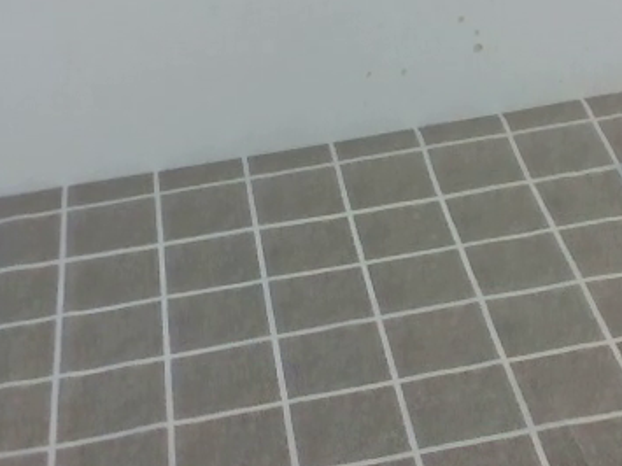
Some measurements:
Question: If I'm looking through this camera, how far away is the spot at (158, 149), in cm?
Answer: 61.2

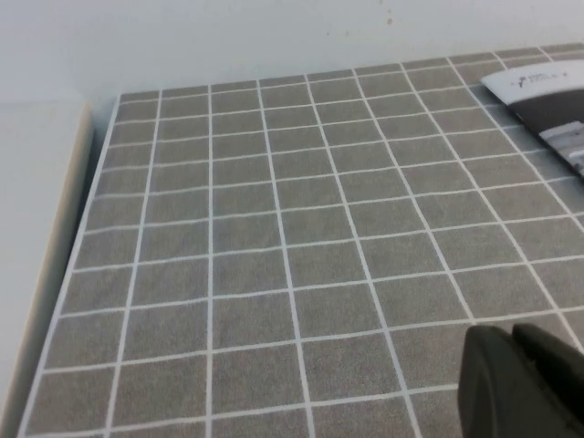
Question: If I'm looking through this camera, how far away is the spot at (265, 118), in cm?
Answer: 53.0

